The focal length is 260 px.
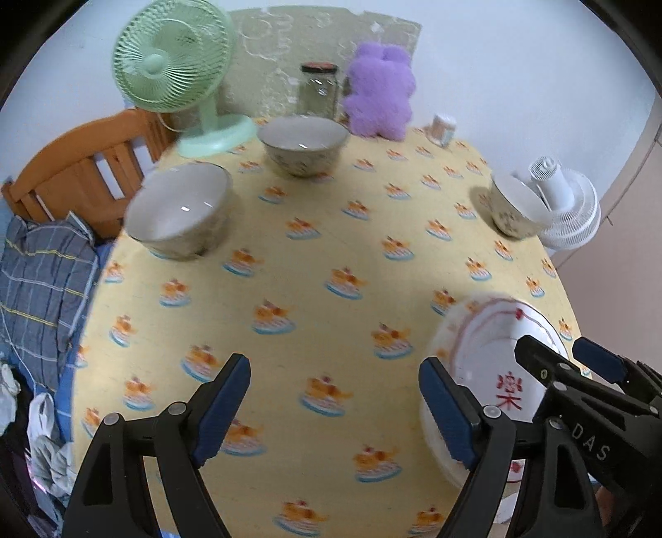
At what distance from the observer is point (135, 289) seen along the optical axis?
0.234 m

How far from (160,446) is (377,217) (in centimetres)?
32.5

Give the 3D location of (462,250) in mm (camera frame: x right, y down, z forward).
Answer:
(174, -51, 311)

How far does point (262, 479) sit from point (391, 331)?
0.183 meters

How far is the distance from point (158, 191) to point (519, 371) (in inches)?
17.83

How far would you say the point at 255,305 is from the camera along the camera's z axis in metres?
0.244

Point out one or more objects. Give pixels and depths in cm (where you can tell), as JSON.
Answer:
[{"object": "small cup", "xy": [443, 128], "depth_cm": 44.0}, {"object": "green fan", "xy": [174, 58]}, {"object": "glass jar", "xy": [319, 89]}, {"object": "purple plush toy", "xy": [379, 91], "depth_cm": 36.8}]

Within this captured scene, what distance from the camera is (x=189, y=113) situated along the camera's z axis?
42.4cm

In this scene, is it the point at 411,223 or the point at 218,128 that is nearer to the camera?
the point at 411,223

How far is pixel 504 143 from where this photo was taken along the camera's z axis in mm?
535

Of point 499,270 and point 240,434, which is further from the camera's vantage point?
point 499,270

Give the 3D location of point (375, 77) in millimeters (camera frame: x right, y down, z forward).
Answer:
(79, -398, 352)

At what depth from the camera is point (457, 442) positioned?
0.066 meters

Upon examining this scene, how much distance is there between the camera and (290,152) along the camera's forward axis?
0.279 metres

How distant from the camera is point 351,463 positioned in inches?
6.95

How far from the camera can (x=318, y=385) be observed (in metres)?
0.212

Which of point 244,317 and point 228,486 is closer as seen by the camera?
point 228,486

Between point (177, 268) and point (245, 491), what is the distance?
242 mm
